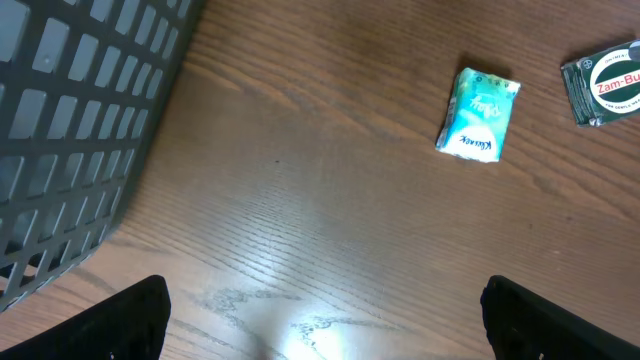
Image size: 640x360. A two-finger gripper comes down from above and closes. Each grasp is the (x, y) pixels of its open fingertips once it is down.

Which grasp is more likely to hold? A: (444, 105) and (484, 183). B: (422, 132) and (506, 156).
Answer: B

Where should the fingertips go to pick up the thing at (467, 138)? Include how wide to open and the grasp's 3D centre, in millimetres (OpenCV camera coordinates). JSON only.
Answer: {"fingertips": [[431, 107], [513, 121]], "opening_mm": 79, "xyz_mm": [142, -63, 307]}

